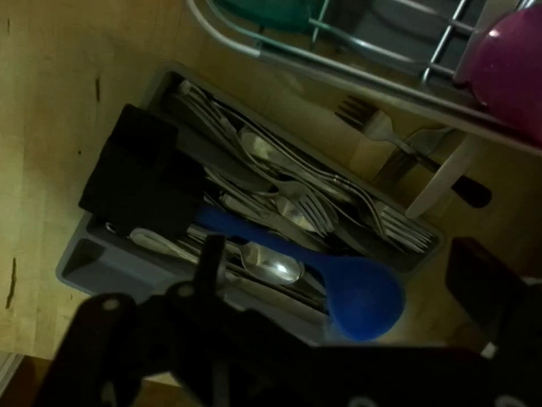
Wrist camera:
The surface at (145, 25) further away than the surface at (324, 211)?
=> No
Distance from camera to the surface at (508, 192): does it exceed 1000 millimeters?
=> No
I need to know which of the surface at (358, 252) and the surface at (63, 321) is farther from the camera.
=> surface at (63, 321)
